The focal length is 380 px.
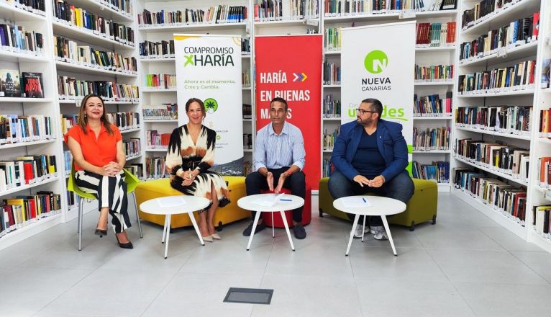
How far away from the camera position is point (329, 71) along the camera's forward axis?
5.27 metres

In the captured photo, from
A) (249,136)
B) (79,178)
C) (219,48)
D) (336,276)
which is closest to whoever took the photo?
(336,276)

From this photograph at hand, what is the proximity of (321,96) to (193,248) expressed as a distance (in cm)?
256

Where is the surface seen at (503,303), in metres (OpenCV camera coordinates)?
(1.34, 0.85, 2.21)

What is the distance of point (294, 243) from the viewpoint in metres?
3.28

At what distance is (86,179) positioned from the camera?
3.18 m

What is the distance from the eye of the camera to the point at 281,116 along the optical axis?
3613 millimetres

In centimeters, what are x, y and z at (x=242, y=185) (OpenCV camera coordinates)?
(-34, 28, 387)

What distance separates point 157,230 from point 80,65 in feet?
7.09

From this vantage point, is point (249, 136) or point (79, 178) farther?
point (249, 136)

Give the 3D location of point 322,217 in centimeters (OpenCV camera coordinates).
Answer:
(51, 64, 409)

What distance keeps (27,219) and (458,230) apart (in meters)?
4.05

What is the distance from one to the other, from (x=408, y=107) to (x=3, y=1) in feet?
13.1

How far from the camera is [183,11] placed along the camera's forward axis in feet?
18.7

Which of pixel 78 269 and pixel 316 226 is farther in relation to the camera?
pixel 316 226

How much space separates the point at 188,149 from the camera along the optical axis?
11.4 ft

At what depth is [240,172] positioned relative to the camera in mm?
4922

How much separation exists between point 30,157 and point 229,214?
196cm

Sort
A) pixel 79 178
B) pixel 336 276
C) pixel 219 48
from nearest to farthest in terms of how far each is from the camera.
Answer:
pixel 336 276 < pixel 79 178 < pixel 219 48

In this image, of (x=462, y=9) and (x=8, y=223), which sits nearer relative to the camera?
(x=8, y=223)

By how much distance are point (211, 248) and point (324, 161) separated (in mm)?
2732

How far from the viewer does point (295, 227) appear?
3479 mm

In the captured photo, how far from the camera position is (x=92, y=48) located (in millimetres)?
4648
